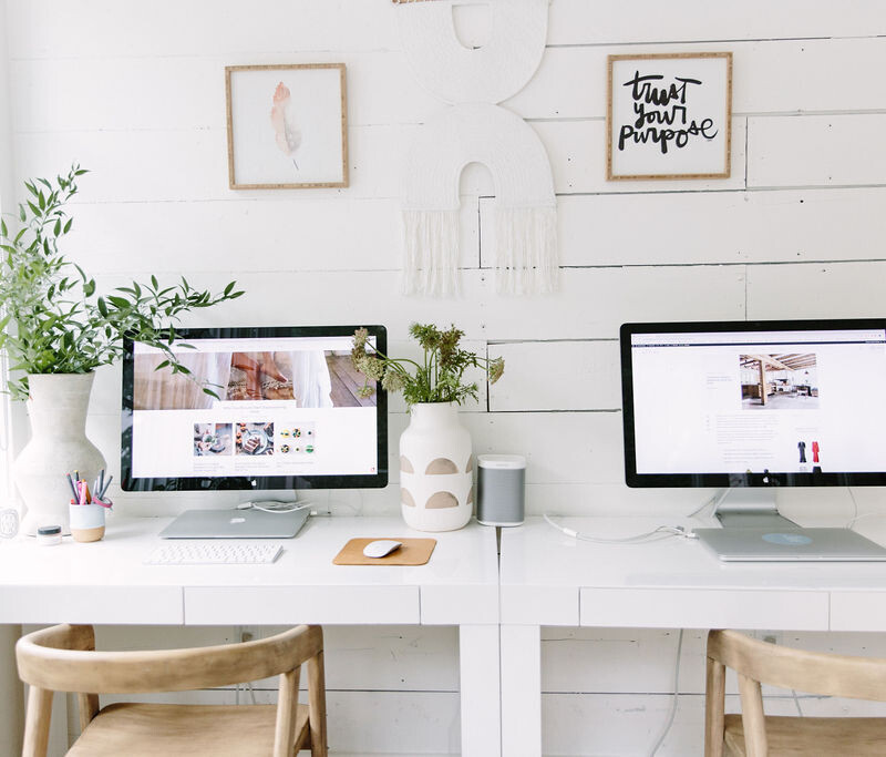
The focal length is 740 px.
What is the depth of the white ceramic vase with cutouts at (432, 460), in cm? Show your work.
Opposite edges: (437, 402), (436, 533)
Physical span ~ 28.6 cm
Span in the image = sqrt((437 - 436)**2 + (533 - 402)**2) = 131 px
Distance from the camera = focal length * physical span / span in the image = 740 * 28.6 / 131 = 161.6 cm
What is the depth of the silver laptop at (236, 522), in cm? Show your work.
Opposite edges: (169, 523), (306, 523)
Physical span ~ 30.4 cm
Span in the image = 306 - 169 = 137 px
Distance from the camera = focal length * physical span / span in the image = 740 * 30.4 / 137 = 164.2 cm
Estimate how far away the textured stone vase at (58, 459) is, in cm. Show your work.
Opposite edges: (58, 374), (63, 532)
Physical span ~ 35.2 cm
Span in the image = sqrt((63 - 58)**2 + (532 - 374)**2) = 158 px
Distance from the camera = focal length * physical span / span in the image = 740 * 35.2 / 158 = 164.9 cm
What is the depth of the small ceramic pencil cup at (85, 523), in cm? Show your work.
Opposite edges: (87, 504), (87, 542)
Physical span ~ 8.3 cm
Span in the image = 542 - 504 = 38 px
Distance from the camera = focal length * physical span / span in the image = 740 * 8.3 / 38 = 161.6 cm
